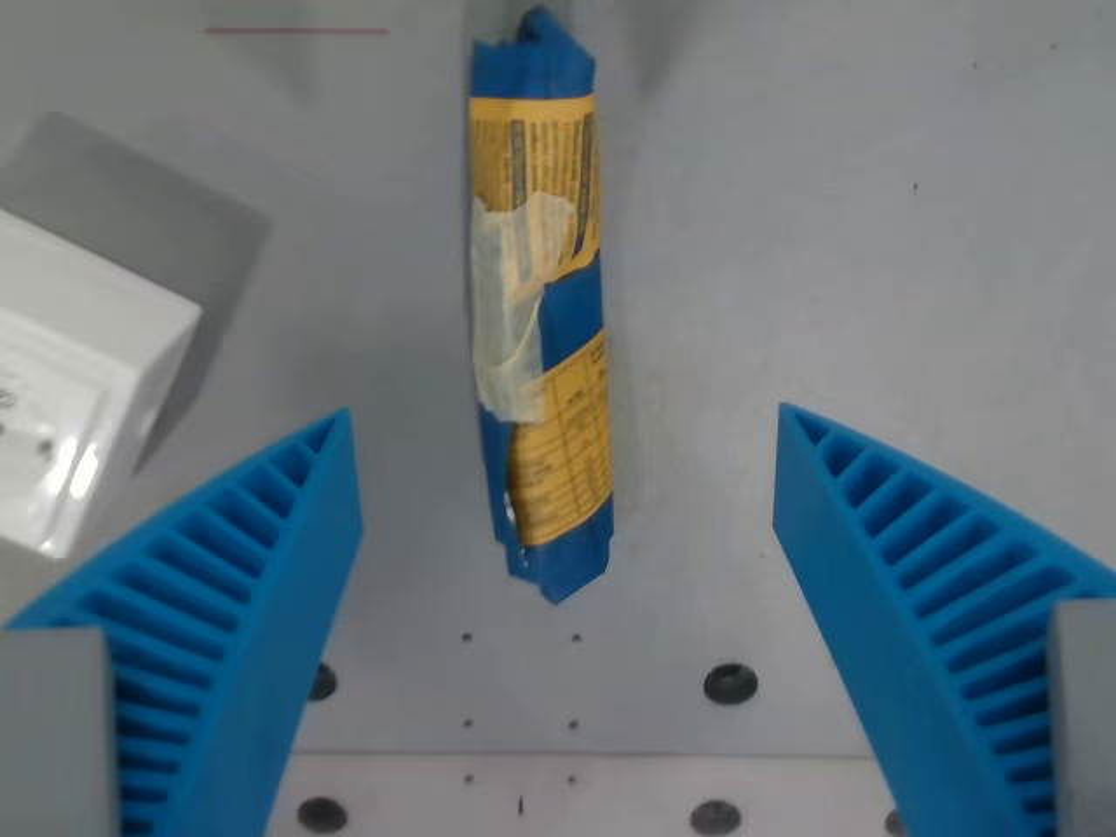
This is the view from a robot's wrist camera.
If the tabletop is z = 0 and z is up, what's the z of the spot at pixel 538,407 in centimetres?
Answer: 3.4cm
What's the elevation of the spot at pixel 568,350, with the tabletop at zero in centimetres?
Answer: 2.6cm
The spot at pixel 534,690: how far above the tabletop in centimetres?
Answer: 0.0cm
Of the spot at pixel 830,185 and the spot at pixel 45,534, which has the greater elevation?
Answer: The spot at pixel 45,534
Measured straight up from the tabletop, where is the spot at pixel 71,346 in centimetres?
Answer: 4.6cm
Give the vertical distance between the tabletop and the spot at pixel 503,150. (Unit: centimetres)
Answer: 3.2cm
